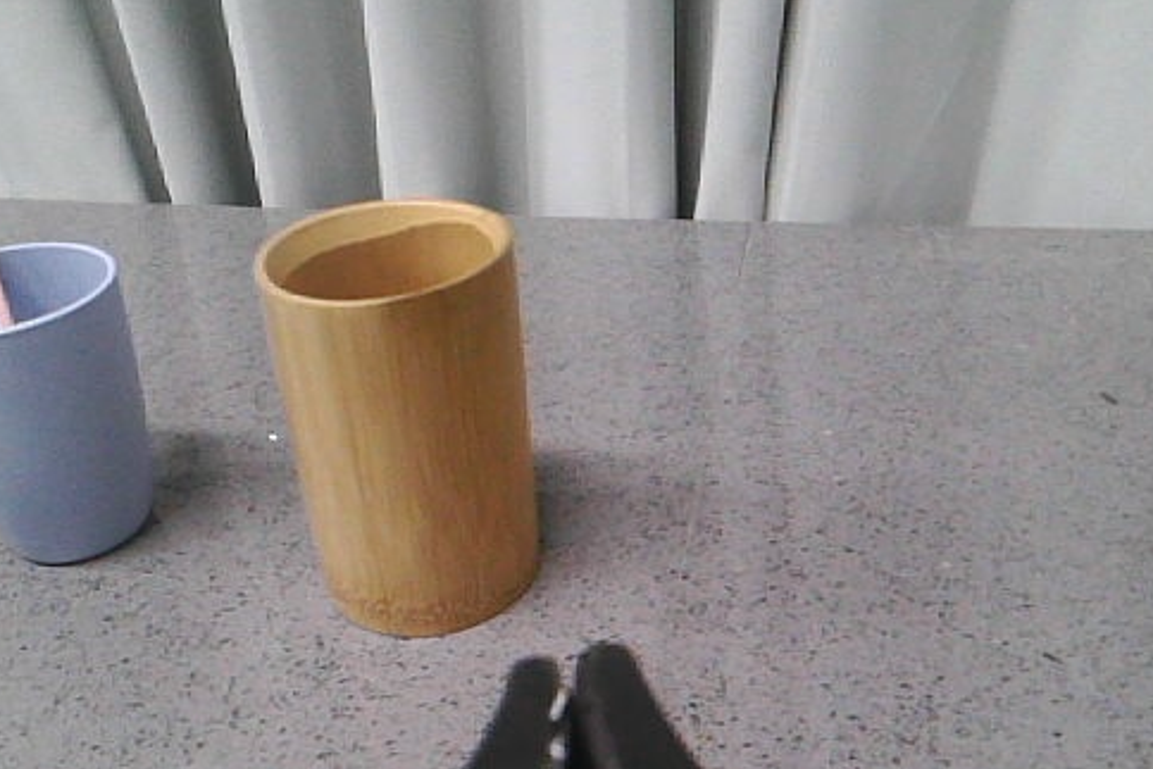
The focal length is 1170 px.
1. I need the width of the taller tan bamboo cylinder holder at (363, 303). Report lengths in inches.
3.0
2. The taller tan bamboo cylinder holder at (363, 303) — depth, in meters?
0.332
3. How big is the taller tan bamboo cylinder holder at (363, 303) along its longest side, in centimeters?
14.7
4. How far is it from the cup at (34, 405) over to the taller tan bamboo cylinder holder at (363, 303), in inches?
5.6
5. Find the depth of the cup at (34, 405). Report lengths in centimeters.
39.9
